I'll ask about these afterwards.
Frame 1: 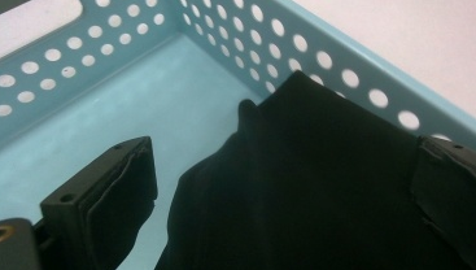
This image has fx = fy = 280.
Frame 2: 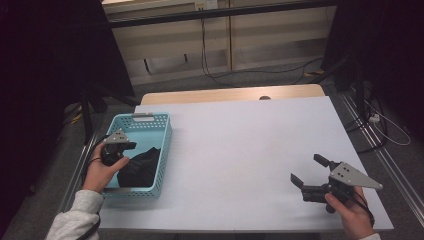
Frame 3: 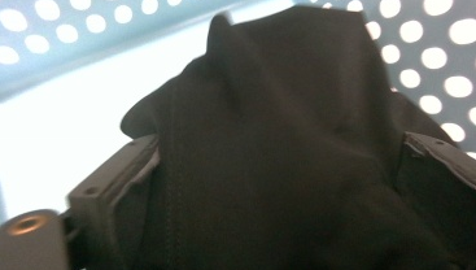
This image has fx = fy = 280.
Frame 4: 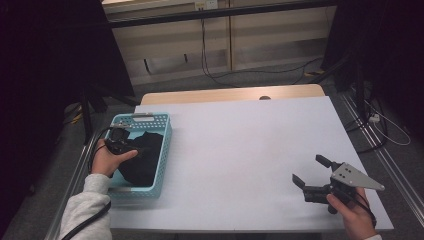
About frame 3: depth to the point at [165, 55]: 6.6 inches
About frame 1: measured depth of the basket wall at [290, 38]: 5.4 inches
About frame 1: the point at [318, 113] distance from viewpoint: 4.9 inches
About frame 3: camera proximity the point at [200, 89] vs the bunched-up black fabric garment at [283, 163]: the bunched-up black fabric garment at [283, 163]
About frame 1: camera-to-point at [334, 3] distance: 9.8 inches
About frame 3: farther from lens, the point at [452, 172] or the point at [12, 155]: the point at [12, 155]
